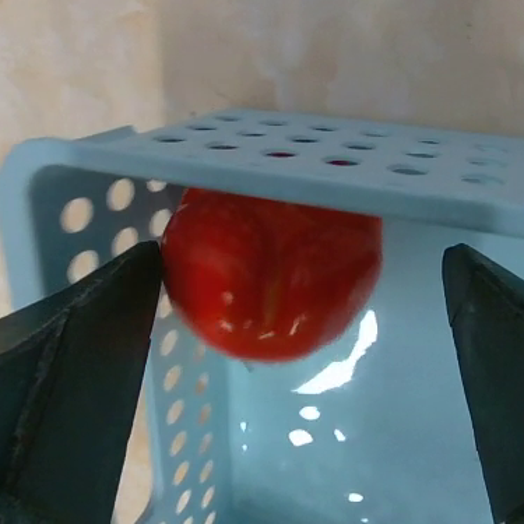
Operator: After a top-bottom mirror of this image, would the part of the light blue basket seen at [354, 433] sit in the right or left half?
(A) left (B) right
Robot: B
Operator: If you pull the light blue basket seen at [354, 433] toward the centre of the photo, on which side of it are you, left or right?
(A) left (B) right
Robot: A
